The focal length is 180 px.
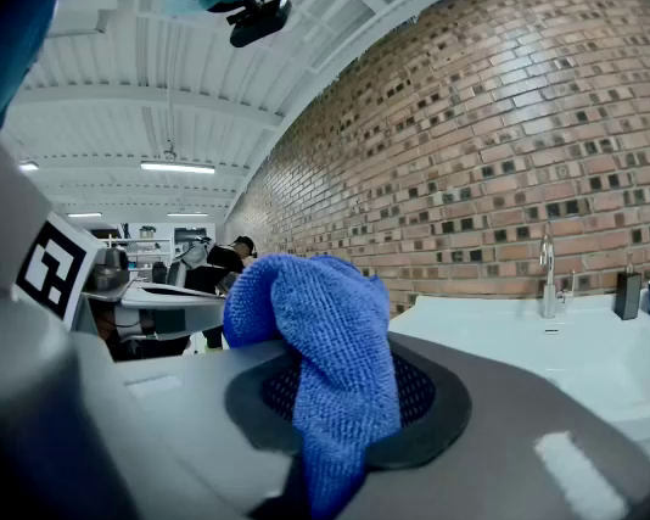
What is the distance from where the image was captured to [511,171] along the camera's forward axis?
1.252 ft

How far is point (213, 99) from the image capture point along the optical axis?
151.0cm

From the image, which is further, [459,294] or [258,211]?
[258,211]

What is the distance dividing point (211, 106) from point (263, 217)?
4.996ft

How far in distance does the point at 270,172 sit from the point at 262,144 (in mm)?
769

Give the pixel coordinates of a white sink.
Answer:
(547, 350)

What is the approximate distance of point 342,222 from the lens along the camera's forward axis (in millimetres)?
1124

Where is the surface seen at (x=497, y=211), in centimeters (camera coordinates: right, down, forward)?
(58.5, -15.6, 45.2)

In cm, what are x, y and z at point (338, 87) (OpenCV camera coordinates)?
(6.2, -127.9, 102.8)

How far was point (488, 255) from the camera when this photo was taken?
497mm

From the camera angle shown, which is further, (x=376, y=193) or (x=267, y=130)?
(x=267, y=130)

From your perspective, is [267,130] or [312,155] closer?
[312,155]

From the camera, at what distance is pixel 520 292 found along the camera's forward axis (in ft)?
1.363

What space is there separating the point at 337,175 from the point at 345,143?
22.2 centimetres

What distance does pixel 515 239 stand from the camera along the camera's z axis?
41.5 centimetres

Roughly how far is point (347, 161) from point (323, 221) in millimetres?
447

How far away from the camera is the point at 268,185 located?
2266 millimetres

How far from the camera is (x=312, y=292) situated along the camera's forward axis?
0.221ft

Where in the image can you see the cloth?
(323,357)
